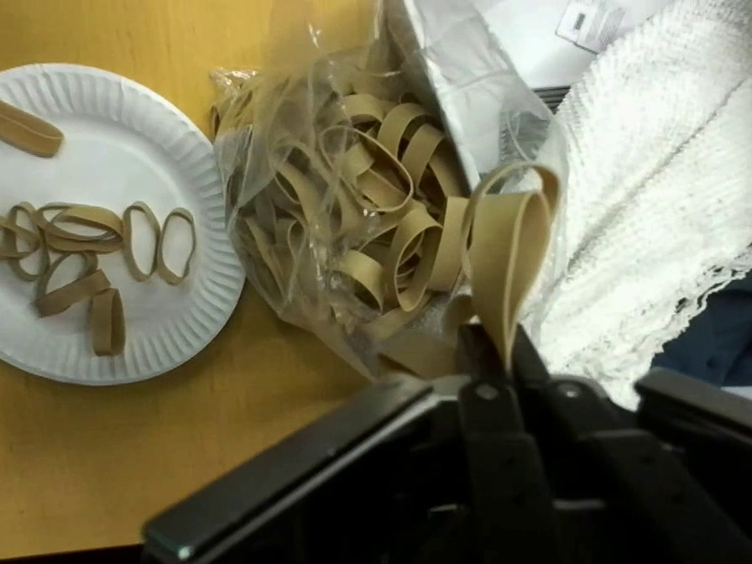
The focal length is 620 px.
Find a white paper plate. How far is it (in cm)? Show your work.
Location: (134, 156)
Opposite edges: (28, 65), (108, 384)
Size in pixels = √((108 - 28)² + (384 - 65)²) = 329 px
Physical size ≈ 22.6 cm
Depth = focal length · physical size / size in pixels = 620 · 22.6 / 329 = 42.6 cm
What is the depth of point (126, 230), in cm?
43.4
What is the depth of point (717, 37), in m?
0.35
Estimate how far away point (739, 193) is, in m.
0.36
